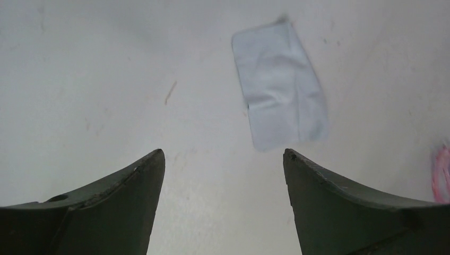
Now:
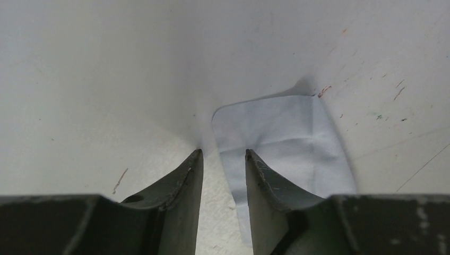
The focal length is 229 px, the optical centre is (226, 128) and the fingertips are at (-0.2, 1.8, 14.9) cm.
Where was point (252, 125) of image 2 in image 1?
[255, 46]
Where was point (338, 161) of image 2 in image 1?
[307, 68]
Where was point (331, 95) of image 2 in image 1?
[297, 26]
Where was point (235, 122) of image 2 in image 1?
[245, 43]
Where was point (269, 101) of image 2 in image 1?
[264, 29]
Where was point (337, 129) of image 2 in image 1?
[303, 48]
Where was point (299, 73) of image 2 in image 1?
[278, 11]
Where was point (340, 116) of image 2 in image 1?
[304, 39]
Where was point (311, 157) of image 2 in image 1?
[292, 67]
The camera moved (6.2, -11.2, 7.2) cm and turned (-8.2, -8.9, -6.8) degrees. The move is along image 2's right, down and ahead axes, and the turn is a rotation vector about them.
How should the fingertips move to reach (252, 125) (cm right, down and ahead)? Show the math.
Same point in image 1: (255, 46)
Lens distortion: small
Without the rotation = (255, 46) rotated by (8.2, 8.9, 6.8) degrees = (308, 10)
Shift in y = 10 − 125 = -115 px
Pixels from centre = 10 − 128 = -118 px
Depth = (focal length × move down − pixels from centre × move ahead) ÷ shift = (229 × (-11.2) − (-118) × 7.2) ÷ (-115) = (-2564.8 − (-849.6)) ÷ (-115) = -1715.2 ÷ (-115) = 14.9 cm
Right of the camera = (x − centre x) × depth ÷ focal length = (252 − 226) × 14.9 ÷ 229 = 1.7 cm
Down from the camera = (y − centre y) × depth ÷ focal length = (125 − 128) × 14.9 ÷ 229 = -0.2 cm
Offset = (right, down, depth) − fingertips = (1.7, -0.2, 14.9) − (-0.2, 1.8, 14.9) = (1.9, -2.0, 0.0) cm
Between the fingers? maybe
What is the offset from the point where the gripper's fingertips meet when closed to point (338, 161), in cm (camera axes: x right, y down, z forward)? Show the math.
Same point in image 1: (307, 68)
Lens distortion: small
Without the rotation = (307, 68) rotated by (8.2, 8.9, 6.8) degrees = (365, 39)
Shift in y = 39 − 161 = -122 px
Pixels from centre = 39 − 128 = -89 px
Depth = (focal length × move down − pixels from centre × move ahead) ÷ shift = (229 × (-11.2) − (-89) × 7.2) ÷ (-122) = (-2564.8 − (-640.8)) ÷ (-122) = -1924 ÷ (-122) = 15.8 cm
Right of the camera = (x − centre x) × depth ÷ focal length = (338 − 226) × 15.8 ÷ 229 = 7.7 cm
Down from the camera = (y − centre y) × depth ÷ focal length = (161 − 128) × 15.8 ÷ 229 = 2.3 cm
Offset = (right, down, depth) − fingertips = (7.7, 2.3, 15.8) − (-0.2, 1.8, 14.9) = (7.9, 0.5, 0.9) cm
Between the fingers? no
